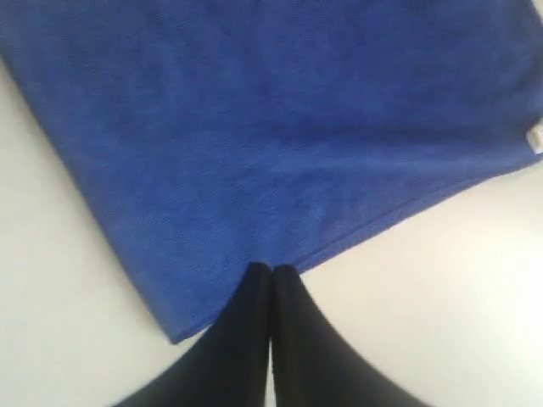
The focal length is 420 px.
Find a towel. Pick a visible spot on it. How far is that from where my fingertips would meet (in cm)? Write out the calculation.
Where the fingertips would meet: pixel (268, 297), depth ≈ 12.0 cm
Towel: pixel (280, 127), depth ≈ 25.5 cm
Forward = object depth - fingertip depth = 25.5 - 12.0 = 13.5 cm
Right of the fingertips ≈ 0.7 cm
Down from the fingertips ≈ -6.8 cm
Distance = √(forward² + right² + down²) = √(13.5² + 0.7² + (-6.8)²) = 15.1 cm
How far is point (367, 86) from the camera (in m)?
0.260
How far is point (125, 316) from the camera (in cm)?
26.2
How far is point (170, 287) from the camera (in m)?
0.255
